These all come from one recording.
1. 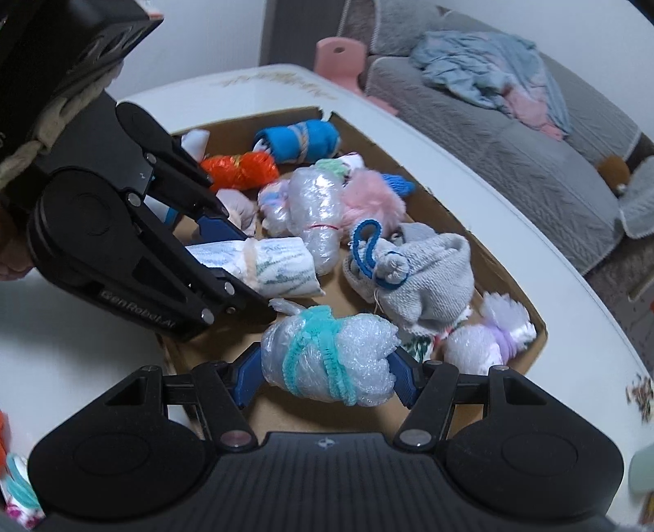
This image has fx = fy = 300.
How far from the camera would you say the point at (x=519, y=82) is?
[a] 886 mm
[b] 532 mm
a
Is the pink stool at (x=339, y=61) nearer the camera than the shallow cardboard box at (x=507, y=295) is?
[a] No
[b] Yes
a
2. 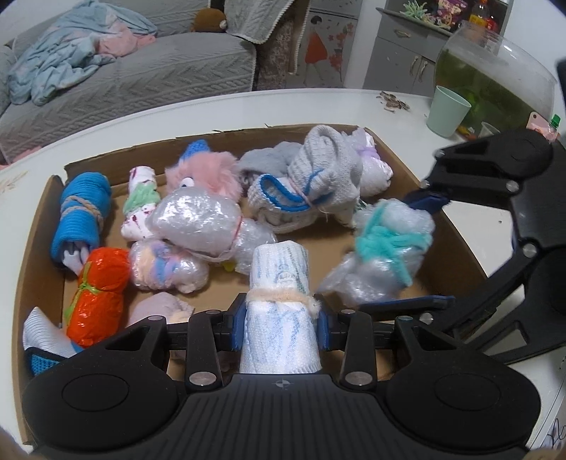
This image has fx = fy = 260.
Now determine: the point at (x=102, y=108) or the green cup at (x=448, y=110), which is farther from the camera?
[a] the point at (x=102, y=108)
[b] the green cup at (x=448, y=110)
a
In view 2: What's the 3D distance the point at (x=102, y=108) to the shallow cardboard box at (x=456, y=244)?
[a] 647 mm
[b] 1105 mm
b
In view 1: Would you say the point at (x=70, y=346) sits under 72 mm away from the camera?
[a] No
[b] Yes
a
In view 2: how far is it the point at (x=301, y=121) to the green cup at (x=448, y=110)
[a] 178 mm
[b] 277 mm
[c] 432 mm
b
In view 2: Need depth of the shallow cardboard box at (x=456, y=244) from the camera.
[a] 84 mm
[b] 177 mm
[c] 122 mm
b
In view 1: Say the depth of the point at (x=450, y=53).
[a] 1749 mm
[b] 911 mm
b
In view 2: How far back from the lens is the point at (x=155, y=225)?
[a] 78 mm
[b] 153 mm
b
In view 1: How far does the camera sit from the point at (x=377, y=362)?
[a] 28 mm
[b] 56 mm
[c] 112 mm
c
